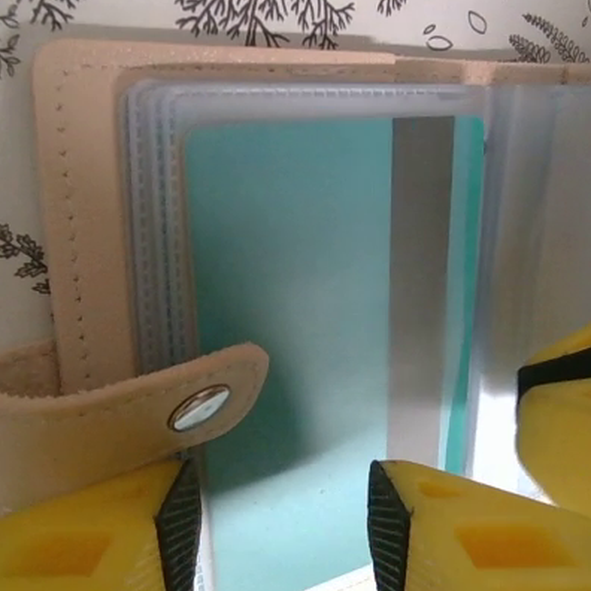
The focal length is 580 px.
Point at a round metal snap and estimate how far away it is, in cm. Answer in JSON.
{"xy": [203, 403], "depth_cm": 8.5}
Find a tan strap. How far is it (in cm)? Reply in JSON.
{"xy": [45, 443], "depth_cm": 7.4}
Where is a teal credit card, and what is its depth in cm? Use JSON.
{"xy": [300, 249], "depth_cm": 9.4}
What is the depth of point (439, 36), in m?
0.108
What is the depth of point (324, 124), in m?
0.091
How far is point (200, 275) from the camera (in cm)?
8.7
